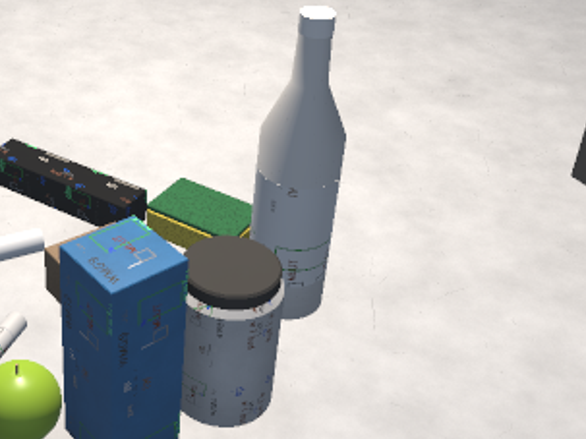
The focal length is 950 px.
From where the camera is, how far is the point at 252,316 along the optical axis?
2.433 feet

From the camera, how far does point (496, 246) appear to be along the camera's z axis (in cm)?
107.3

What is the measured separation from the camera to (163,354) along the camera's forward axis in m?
0.71

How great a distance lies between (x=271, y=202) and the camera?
2.833ft

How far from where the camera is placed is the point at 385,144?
1231 mm

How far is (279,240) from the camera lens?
0.88 metres
